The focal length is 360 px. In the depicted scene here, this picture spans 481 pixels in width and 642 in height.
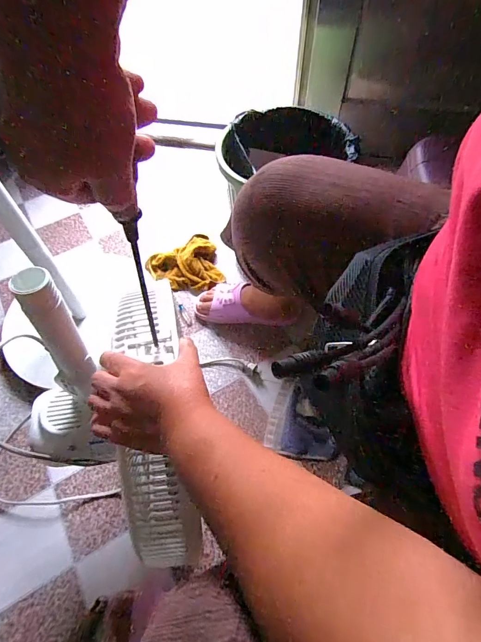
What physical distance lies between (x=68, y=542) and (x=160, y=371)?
0.507 m

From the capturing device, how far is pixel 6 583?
2.019ft

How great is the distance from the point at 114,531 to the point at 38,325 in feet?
1.514

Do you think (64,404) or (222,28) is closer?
(64,404)

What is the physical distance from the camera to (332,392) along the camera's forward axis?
766 millimetres

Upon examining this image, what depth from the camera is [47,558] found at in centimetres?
63.3

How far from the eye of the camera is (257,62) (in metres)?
1.039

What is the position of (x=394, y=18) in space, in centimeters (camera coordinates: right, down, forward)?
(37.6, -74.6, 88.0)

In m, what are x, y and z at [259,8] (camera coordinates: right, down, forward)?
(0.046, -0.759, 0.850)

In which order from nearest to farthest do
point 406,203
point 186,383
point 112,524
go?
point 186,383, point 406,203, point 112,524

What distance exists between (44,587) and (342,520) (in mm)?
648

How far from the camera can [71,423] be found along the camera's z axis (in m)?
0.475

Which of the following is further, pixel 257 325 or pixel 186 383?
pixel 257 325

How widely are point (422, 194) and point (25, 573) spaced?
82.5cm

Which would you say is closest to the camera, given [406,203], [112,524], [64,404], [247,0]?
[406,203]

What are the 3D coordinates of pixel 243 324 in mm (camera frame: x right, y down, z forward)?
(4, 7, 846)

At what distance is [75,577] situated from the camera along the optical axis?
0.624 m

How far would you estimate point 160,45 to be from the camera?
37.27 inches

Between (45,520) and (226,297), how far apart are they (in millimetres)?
545

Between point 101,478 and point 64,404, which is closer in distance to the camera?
point 64,404

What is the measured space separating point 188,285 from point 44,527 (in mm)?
565

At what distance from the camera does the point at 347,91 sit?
3.447 ft

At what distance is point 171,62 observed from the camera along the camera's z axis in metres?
0.993
